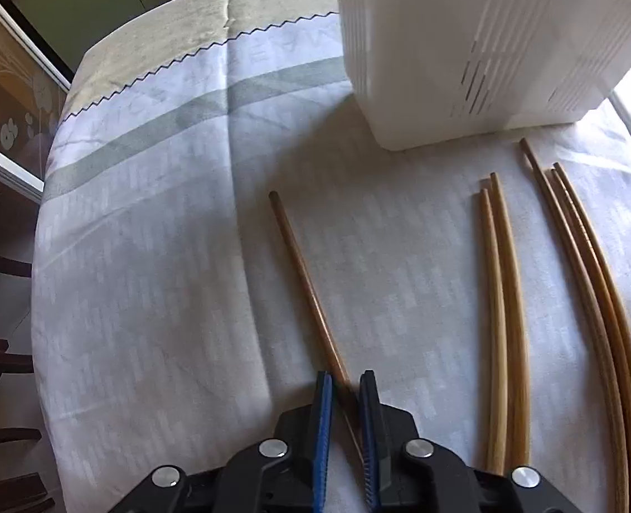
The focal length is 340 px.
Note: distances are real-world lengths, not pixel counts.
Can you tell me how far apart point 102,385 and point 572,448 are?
0.724 feet

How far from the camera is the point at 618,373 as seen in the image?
0.340 ft

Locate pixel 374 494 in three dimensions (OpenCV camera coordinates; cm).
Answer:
(1.2, 5.3, 6.2)

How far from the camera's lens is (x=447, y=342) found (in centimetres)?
12.2

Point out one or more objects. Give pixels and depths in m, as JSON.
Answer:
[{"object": "white slotted utensil holder", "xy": [503, 28], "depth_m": 0.079}]

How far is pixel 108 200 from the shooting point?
16.5 cm

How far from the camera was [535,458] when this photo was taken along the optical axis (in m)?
0.10

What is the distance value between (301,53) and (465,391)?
0.19 m

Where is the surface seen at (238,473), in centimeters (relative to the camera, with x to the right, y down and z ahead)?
(-1.8, 4.8, 6.5)

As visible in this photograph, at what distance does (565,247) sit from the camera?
4.94 inches

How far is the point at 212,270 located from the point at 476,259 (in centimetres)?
11.1

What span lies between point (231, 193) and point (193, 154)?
0.04m

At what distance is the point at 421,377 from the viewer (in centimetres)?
12.0

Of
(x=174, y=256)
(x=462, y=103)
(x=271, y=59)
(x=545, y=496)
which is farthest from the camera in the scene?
(x=271, y=59)

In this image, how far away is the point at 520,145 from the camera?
0.14m

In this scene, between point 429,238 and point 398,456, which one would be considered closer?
point 398,456

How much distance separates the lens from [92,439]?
128 mm

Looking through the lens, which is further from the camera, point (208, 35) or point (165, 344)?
point (208, 35)
